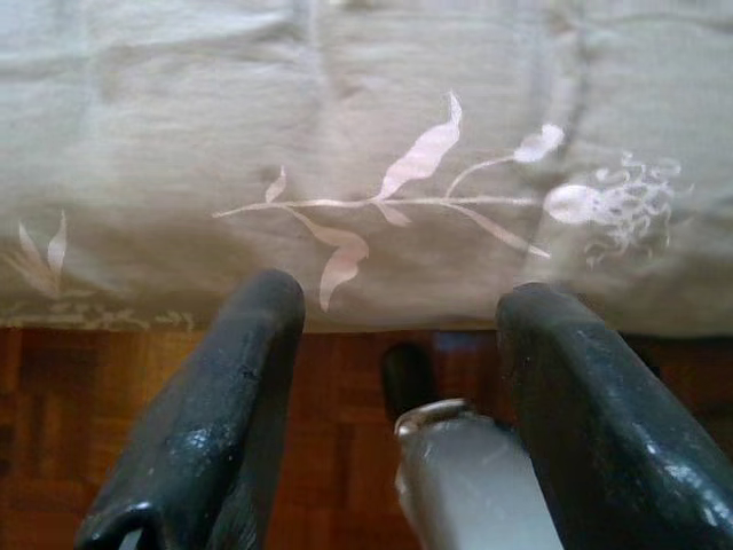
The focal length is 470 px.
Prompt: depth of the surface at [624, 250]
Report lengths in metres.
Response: 0.244 metres

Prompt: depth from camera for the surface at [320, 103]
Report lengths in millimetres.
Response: 252 millimetres

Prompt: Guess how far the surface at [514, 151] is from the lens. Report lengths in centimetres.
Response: 24.3 centimetres

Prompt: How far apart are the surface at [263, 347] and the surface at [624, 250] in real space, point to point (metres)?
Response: 0.234 metres

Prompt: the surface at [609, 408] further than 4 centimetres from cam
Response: Yes

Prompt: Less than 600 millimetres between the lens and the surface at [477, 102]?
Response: Yes

